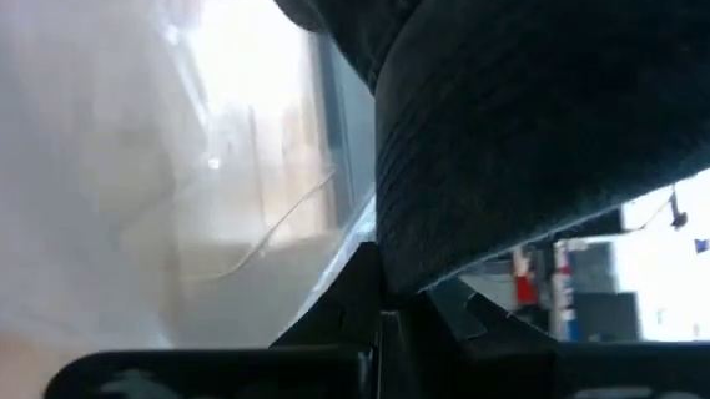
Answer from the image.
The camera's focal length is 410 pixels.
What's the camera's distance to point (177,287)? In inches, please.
Roughly 10.9 in.

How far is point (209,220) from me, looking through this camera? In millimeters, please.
Roughly 310 mm.

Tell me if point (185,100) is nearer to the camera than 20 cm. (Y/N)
N.

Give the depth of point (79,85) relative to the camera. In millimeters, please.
Roughly 234 mm.

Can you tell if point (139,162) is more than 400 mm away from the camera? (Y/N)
N.

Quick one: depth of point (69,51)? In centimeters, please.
Roughly 23.1 cm.

